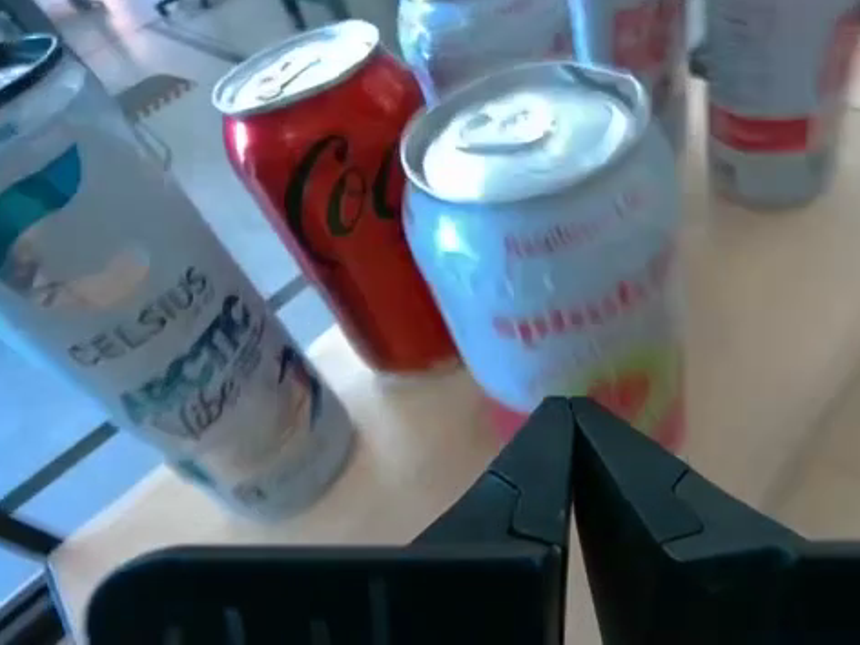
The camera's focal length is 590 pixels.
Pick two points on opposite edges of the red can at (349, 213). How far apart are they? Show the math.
Actual span ≈ 12.3 cm
Edges: (299, 35), (394, 372)
Span in the image = √((394 - 299)² + (372 - 35)²) = 350 px
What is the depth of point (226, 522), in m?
0.22
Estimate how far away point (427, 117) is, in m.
0.13
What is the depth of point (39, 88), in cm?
12.1
